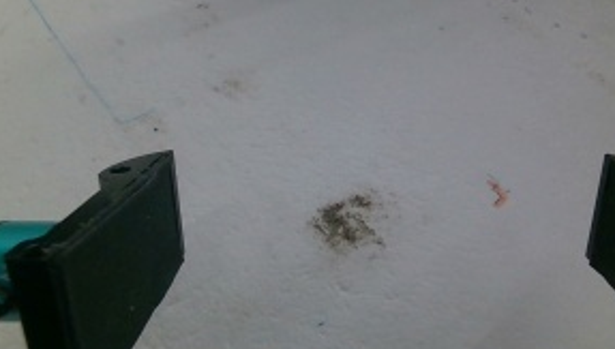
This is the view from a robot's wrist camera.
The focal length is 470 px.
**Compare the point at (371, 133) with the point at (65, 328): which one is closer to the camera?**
That would be the point at (65, 328).

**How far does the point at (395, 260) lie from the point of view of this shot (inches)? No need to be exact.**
6 inches or so.

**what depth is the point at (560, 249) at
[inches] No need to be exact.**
Approximately 6 inches.

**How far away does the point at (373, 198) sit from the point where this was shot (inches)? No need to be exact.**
The point at (373, 198) sits about 6 inches away.

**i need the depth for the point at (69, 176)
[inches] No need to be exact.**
It's about 6 inches away.

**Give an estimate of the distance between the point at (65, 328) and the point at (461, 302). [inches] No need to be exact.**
They're about 4 inches apart.

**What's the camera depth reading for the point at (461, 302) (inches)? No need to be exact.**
The depth is 5 inches.

